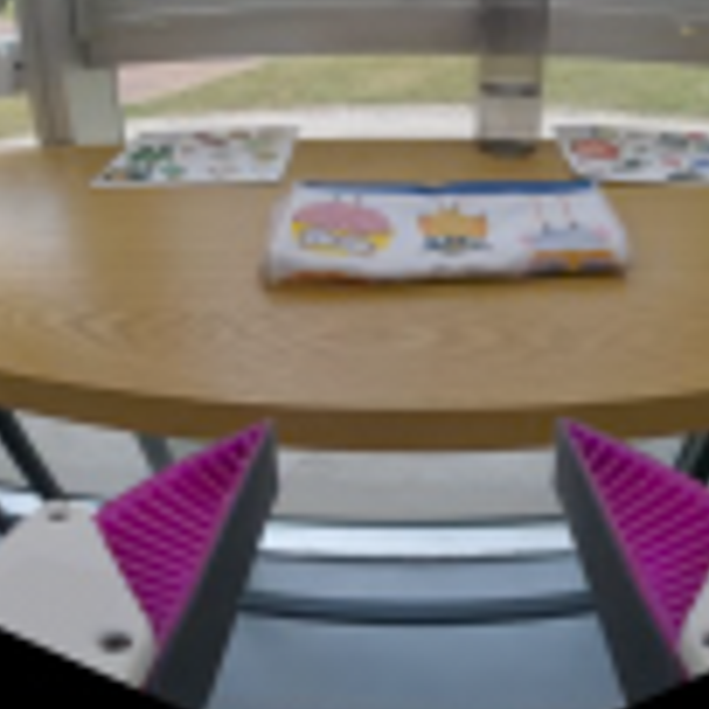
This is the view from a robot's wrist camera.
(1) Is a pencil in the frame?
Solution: No.
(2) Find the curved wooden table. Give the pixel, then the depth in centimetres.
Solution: [114, 309], 41.5 cm
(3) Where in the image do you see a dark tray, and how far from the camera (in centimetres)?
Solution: I don't see a dark tray.
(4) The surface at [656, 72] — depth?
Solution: 71.2 cm.
